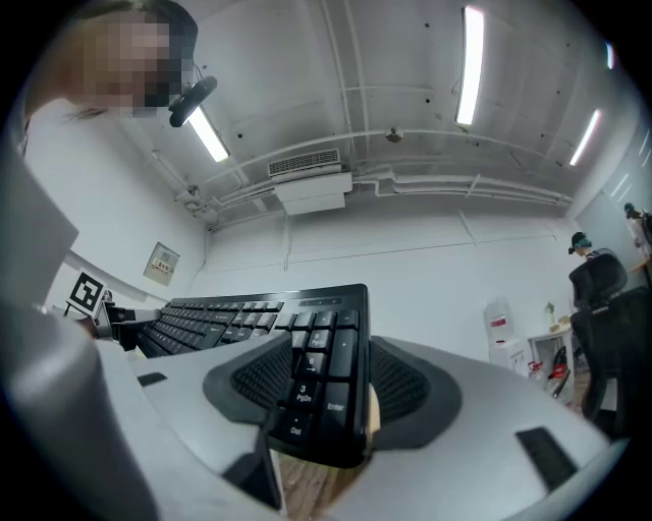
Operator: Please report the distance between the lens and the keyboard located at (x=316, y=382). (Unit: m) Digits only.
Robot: 0.083
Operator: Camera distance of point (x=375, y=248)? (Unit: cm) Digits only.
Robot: 162.7
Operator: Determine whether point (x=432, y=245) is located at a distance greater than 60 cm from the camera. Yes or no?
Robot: Yes.
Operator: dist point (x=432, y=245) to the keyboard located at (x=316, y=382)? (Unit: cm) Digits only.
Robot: 190.6
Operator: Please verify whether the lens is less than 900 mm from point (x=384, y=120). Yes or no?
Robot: No.
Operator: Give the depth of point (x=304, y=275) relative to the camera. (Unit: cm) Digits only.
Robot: 159.6
